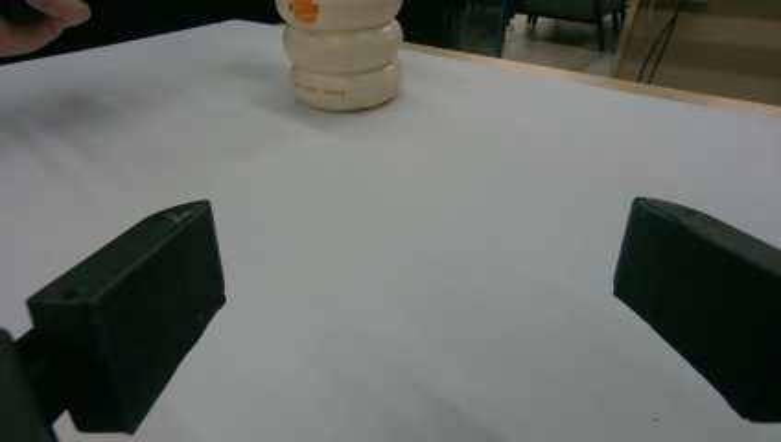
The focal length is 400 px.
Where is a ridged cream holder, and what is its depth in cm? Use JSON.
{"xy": [343, 39], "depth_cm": 30.7}
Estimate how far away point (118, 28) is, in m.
0.681
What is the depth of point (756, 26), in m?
1.102
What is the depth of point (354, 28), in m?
0.305
